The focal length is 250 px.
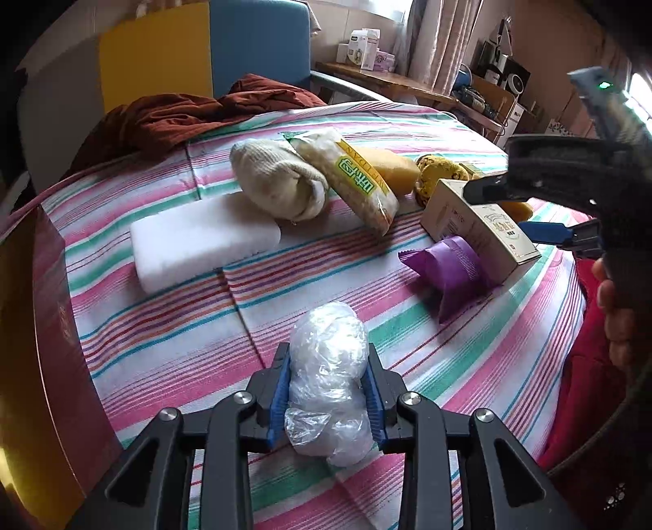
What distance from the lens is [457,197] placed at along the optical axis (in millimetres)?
169

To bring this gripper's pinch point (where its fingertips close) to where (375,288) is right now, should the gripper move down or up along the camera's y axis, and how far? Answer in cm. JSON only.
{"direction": "up", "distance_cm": 3.3}

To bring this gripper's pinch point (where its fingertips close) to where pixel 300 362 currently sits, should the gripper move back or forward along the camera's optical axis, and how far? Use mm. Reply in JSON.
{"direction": "back", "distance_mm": 27}

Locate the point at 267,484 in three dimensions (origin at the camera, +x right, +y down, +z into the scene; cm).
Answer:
(-2.7, 9.3, 8.8)

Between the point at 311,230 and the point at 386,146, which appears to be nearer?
the point at 311,230

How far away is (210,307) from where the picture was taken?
0.455ft

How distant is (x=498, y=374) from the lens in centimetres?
13.6

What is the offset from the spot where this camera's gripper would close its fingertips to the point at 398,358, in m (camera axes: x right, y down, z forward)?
(0.044, 0.008, 0.007)

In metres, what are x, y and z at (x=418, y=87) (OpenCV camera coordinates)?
(0.426, -0.895, 0.801)

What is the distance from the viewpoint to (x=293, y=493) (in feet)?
0.286

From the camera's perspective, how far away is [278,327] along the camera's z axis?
0.138m

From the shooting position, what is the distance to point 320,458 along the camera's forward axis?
100 millimetres

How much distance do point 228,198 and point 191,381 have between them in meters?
0.127

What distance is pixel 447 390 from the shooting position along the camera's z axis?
5.02 inches

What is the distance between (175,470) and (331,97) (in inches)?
55.43

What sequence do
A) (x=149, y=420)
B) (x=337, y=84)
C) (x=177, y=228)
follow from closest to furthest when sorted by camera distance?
(x=149, y=420), (x=177, y=228), (x=337, y=84)

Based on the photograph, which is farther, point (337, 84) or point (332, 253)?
point (337, 84)

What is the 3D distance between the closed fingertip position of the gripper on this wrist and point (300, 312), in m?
0.028

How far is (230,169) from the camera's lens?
8.93 inches

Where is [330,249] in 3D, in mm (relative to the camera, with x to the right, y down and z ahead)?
(5, -26, 180)

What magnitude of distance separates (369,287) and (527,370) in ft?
0.478

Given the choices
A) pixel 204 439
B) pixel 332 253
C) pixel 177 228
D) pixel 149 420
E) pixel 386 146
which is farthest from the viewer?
pixel 386 146

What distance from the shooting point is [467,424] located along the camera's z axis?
6.6cm

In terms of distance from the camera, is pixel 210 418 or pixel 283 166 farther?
pixel 283 166

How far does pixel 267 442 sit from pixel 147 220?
0.157 metres

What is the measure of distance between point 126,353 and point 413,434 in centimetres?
15.4

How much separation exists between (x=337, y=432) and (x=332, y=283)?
0.316 ft
